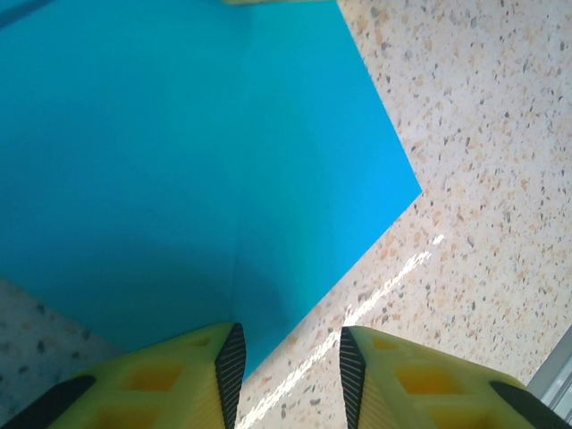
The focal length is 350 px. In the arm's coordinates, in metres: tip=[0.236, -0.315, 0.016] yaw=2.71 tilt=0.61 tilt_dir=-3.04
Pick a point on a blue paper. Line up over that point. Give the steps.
Blue paper: pixel (203, 160)
Spot straight below the gripper: (276, 328)
Error right in the picture ≈ -0.019 m
Error up in the picture ≈ 0.048 m
Picture right, in the arm's axes = (cos(yaw), sin(yaw)) = (cos(2.71), sin(2.71)) = (-0.908, 0.418)
Picture up, in the arm's axes = (-sin(yaw), cos(yaw)) = (-0.418, -0.908)
Move = error right · picture right + error up · picture up = -0.019 · (-0.908, 0.418) + 0.048 · (-0.418, -0.908) = (-0.003, -0.052) m
New position = tip + move = (0.236, -0.315) + (-0.003, -0.052) = (0.233, -0.367) m
Distance to move = √((-0.003)² + (-0.052)²) = 0.052 m
Lined up before moving (within 0.02 m)? 0.052 ≥ 0.02, so no
